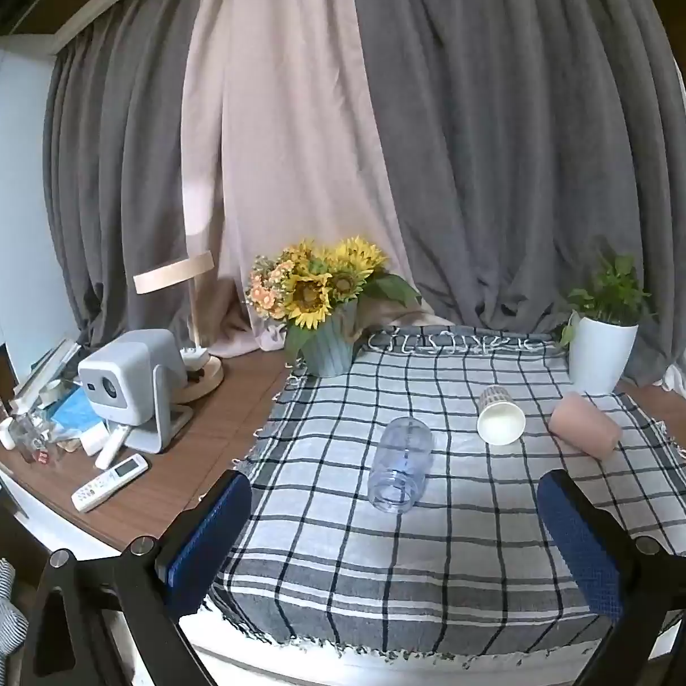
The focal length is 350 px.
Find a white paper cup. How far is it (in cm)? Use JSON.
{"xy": [500, 417], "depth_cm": 48.5}
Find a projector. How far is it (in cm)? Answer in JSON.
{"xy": [133, 386], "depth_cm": 42.1}
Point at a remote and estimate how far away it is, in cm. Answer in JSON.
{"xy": [110, 482], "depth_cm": 39.4}
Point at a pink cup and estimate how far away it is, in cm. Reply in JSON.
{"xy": [585, 427], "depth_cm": 44.6}
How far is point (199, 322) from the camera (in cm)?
77.9
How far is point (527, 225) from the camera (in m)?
0.598
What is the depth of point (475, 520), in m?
0.381
